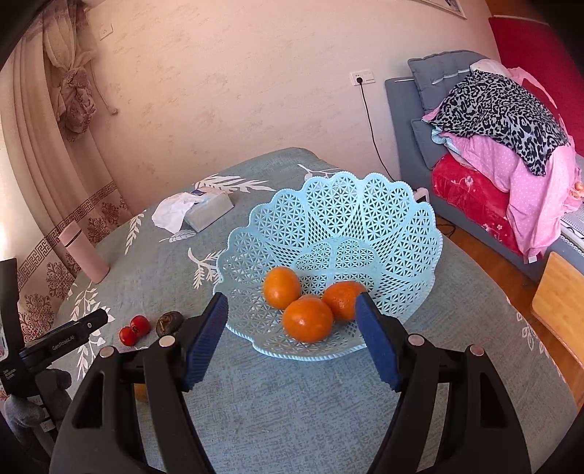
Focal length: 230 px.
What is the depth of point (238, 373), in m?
0.18
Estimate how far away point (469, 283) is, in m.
0.16
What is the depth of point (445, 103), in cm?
92.0
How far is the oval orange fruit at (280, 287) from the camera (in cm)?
21.8
